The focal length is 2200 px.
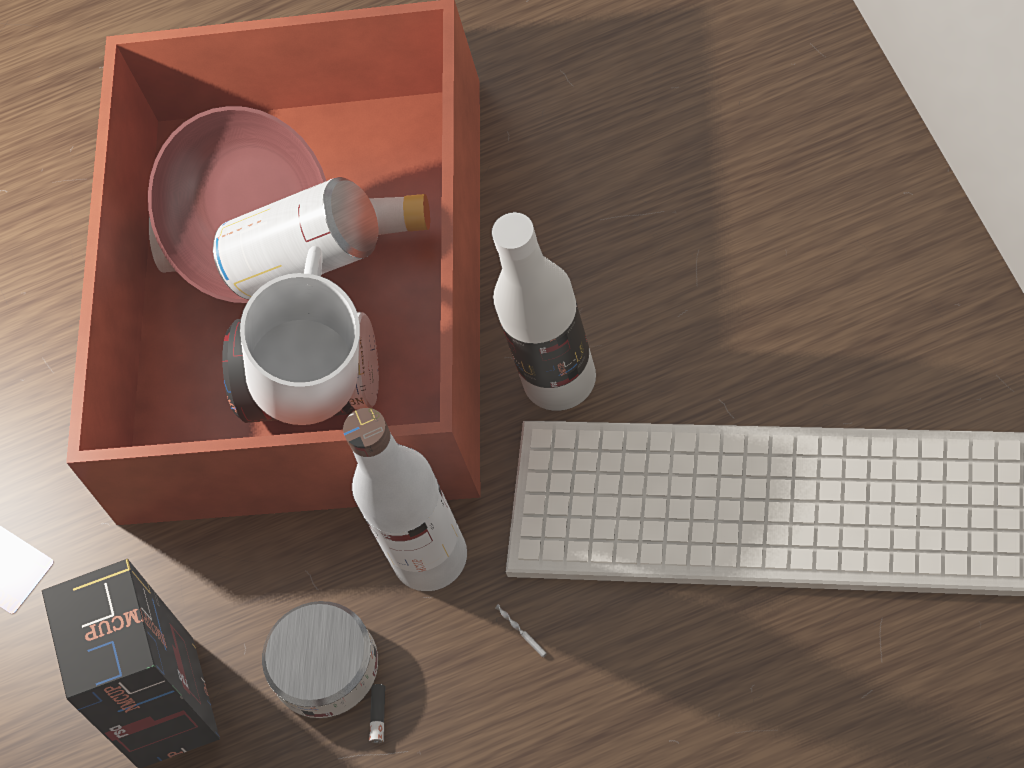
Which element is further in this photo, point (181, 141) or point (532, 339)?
point (181, 141)

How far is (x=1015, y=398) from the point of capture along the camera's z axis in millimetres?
1710

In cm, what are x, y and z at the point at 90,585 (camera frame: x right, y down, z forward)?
(-30.3, 14.5, 158.3)

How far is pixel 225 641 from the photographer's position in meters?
1.73

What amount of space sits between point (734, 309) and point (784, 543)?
21.8 cm

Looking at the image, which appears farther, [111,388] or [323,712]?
[111,388]

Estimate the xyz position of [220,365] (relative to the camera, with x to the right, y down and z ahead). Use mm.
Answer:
(-243, -15, 1839)

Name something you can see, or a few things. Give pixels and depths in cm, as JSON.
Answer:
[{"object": "can", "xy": [320, 659], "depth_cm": 166.8}]

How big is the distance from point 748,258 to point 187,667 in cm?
56.0

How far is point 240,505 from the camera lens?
69.16 inches

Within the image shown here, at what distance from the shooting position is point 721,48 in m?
1.91

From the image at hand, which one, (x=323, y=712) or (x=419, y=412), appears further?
(x=419, y=412)

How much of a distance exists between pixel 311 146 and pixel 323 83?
0.183ft

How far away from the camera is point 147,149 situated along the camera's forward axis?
1927 millimetres

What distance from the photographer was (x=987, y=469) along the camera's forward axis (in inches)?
65.69

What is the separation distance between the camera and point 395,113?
6.322 ft

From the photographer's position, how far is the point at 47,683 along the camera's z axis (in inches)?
68.30

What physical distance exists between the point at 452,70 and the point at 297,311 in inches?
9.68
